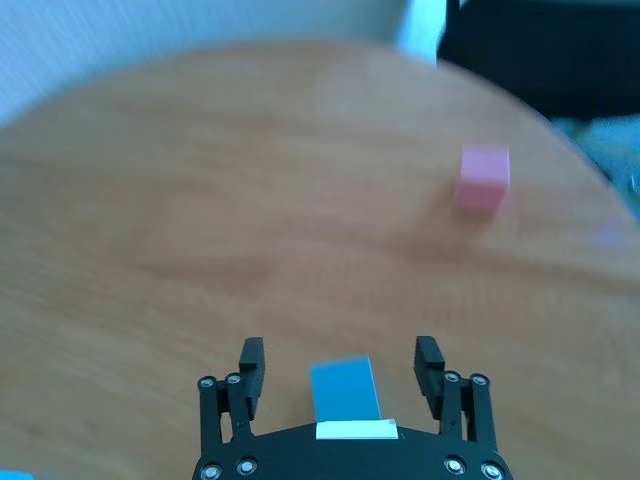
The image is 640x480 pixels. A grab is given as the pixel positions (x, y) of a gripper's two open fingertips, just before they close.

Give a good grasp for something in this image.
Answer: [[436, 186], [516, 191]]

